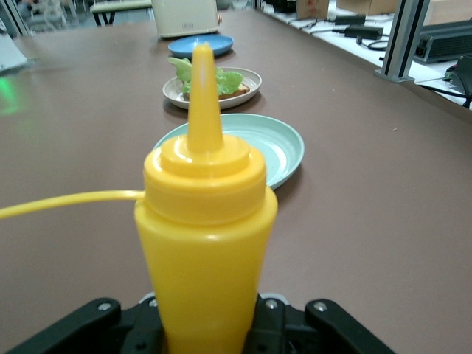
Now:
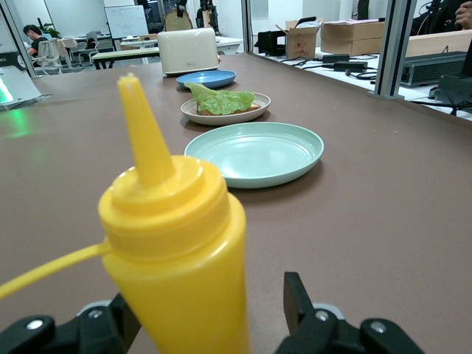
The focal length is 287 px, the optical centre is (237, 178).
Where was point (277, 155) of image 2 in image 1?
hidden
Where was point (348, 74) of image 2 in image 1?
[359, 42]
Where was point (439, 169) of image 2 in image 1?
[430, 187]
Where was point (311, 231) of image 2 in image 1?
[269, 266]
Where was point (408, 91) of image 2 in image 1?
[422, 68]
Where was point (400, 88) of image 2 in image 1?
[413, 67]
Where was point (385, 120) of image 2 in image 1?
[385, 112]
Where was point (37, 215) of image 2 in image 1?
out of view
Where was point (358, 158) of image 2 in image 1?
[344, 164]
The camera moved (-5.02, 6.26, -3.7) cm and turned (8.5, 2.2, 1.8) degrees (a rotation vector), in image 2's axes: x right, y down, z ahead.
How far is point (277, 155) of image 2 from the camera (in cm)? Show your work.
In image 1: hidden, so can't triangulate
Depth by eye ≈ 41.8 cm
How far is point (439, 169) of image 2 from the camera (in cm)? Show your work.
In image 1: (430, 187)
Lens distortion: small
Without the rotation = (430, 187) rotated by (-8.5, -2.2, -1.8) degrees = (418, 223)
Shift in y = 223 - 169 = 54 px
Pixels from centre = 223 - 178 = 45 px
Depth = (focal length · move down - pixels from centre · move ahead) / shift = (287 · 6.26 - 45 · (-3.7)) / 54 = (1796.62 - (-166.5)) / 54 = 1963.12 / 54 = 36.4 cm
